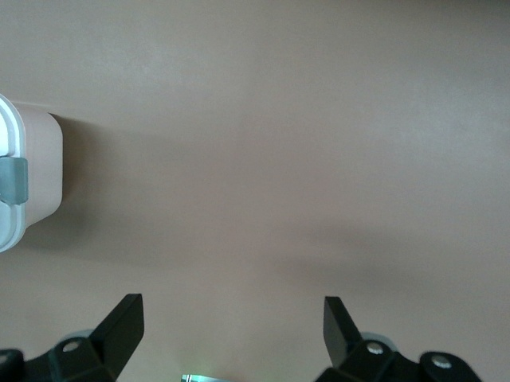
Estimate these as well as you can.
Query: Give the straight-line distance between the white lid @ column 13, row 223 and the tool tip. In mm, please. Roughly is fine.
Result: 424
